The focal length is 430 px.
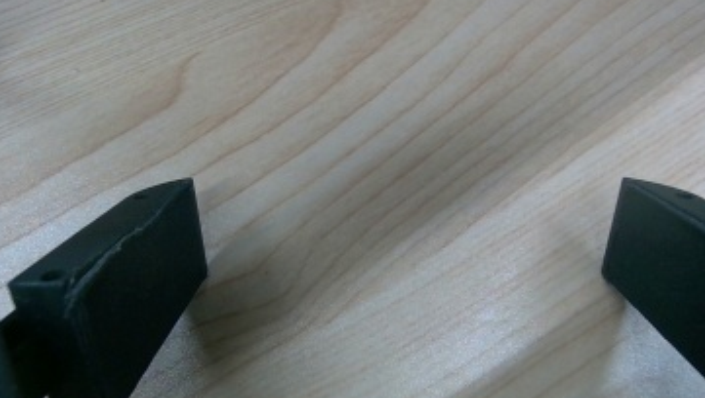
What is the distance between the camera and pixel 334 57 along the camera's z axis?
0.496 ft

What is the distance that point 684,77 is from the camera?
0.143 m

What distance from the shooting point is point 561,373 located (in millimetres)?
113

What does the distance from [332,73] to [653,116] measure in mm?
111

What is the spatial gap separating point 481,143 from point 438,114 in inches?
0.70

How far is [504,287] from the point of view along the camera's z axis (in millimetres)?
122

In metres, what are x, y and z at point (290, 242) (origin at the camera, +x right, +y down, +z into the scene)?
(-0.019, 0.013, 0.129)

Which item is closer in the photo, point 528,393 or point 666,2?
point 528,393

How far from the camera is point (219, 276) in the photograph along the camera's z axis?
11.0cm

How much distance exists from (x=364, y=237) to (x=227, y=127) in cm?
6.1

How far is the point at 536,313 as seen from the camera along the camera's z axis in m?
0.119

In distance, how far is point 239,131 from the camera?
0.145 meters

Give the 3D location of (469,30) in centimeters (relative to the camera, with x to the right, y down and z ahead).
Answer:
(4.4, -6.4, 15.7)

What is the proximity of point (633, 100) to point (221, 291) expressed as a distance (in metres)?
0.146

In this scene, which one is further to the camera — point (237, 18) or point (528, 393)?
point (237, 18)

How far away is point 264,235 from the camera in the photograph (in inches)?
5.13

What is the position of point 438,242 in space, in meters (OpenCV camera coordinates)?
(0.026, 0.013, 0.128)

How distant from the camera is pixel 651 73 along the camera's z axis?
0.474 ft

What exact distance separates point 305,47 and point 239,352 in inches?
4.17

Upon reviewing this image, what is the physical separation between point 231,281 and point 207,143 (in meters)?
0.054
